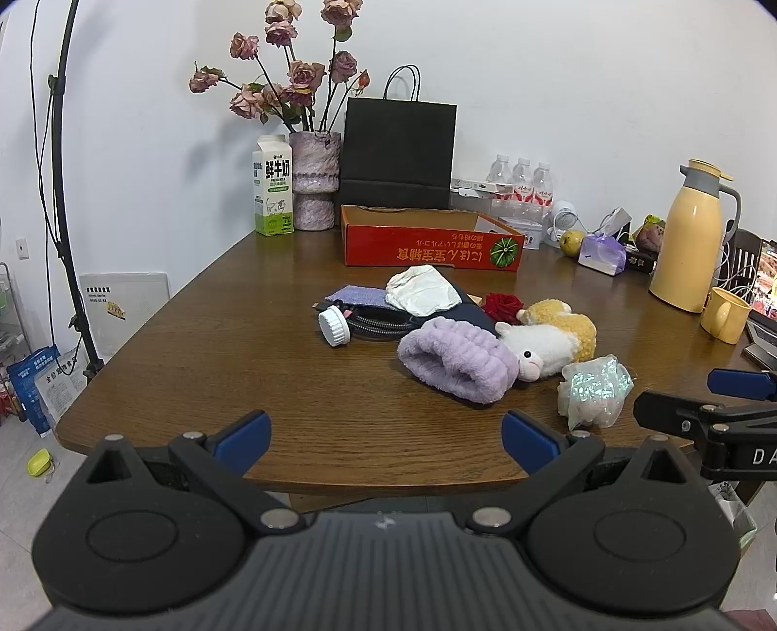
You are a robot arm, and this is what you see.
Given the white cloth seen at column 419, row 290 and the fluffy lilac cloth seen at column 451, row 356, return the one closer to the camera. The fluffy lilac cloth.
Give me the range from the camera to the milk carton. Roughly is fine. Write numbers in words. Seventy-six centimetres.
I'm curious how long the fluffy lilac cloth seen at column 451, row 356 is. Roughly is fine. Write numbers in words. Ten centimetres.
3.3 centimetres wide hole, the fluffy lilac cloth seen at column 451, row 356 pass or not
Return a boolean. False
